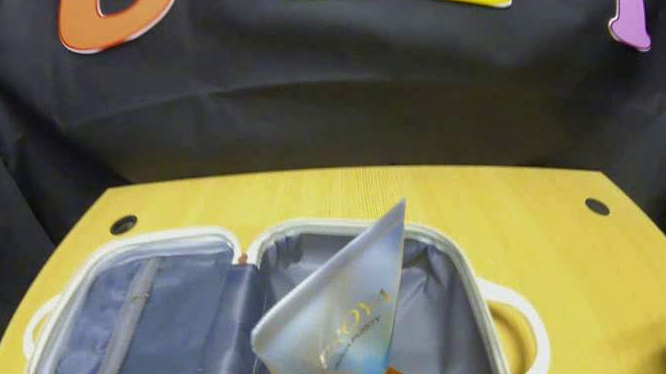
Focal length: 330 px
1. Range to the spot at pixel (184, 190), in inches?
Approximately 20.8 inches
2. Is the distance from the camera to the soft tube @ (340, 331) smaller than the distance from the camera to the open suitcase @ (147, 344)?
Yes
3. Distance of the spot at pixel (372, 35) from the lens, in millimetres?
Approximately 413 millimetres
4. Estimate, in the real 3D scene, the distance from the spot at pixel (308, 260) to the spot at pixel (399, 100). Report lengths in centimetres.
Approximately 30.7 centimetres
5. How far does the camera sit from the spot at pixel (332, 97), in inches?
Approximately 18.5 inches
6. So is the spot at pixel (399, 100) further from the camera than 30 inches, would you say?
No
